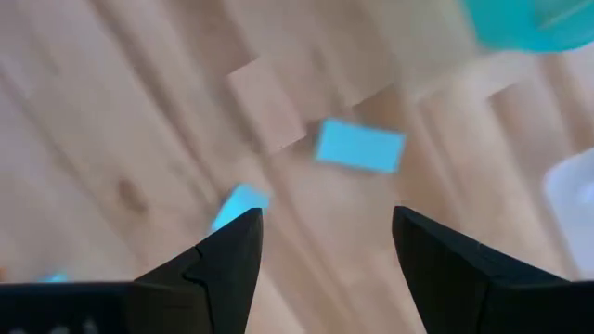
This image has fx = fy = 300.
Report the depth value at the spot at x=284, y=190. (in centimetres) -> 25.0
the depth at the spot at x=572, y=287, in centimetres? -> 4.3
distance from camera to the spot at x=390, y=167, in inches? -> 9.0
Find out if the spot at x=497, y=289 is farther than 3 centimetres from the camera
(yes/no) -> Yes.
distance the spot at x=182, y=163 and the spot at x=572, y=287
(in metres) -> 0.248
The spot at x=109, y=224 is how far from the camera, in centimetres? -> 26.1
